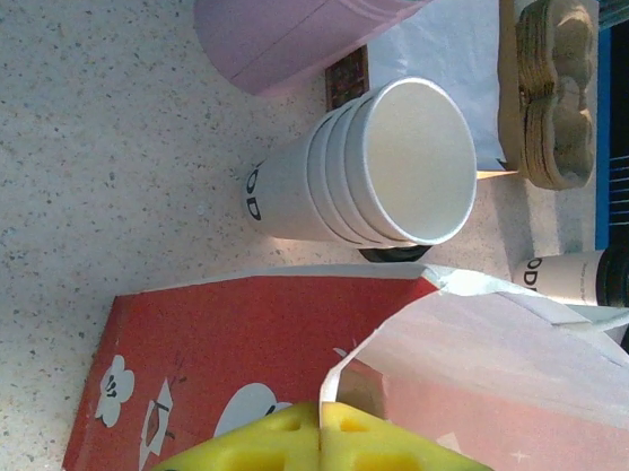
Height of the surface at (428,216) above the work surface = 14.2 cm
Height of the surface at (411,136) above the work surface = 13.5 cm
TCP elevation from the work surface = 23.9 cm
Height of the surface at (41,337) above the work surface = 0.0 cm
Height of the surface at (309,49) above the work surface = 8.4 cm
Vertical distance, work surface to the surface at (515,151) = 5.4 cm
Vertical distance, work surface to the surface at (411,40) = 3.3 cm
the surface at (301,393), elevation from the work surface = 23.0 cm
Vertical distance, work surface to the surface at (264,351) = 20.8 cm
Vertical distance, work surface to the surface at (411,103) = 14.8 cm
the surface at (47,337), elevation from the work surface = 0.0 cm
